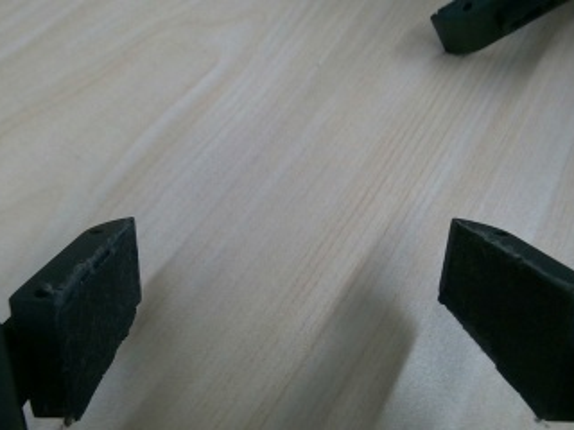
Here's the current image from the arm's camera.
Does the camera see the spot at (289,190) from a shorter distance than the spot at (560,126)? Yep
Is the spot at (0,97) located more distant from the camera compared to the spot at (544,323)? Yep
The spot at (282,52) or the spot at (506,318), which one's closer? spot at (506,318)
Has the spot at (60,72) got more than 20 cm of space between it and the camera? Nope
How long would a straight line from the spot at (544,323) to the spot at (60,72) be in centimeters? 15.4
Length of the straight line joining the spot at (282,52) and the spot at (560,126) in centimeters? 10.7
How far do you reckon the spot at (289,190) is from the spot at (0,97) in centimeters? 10.3
